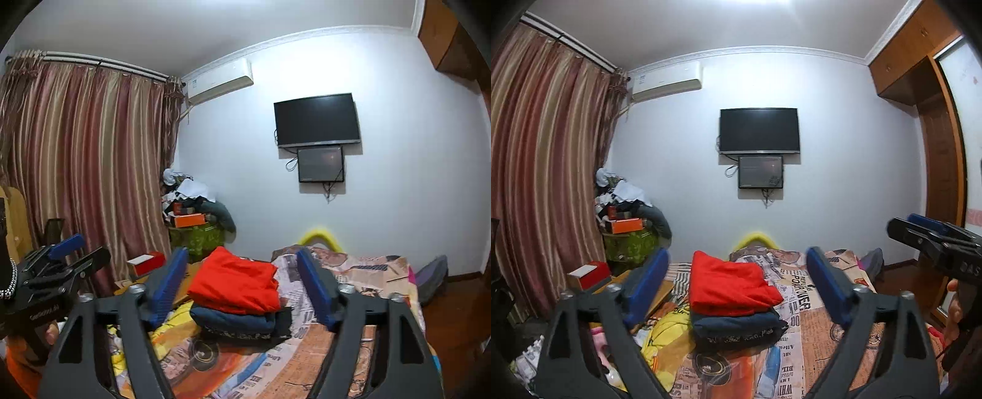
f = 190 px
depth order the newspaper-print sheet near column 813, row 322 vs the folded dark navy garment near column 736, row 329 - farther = The newspaper-print sheet.
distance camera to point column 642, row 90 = 1.62 metres.
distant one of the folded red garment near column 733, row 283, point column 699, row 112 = Point column 699, row 112.
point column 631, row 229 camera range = 1.35 metres.
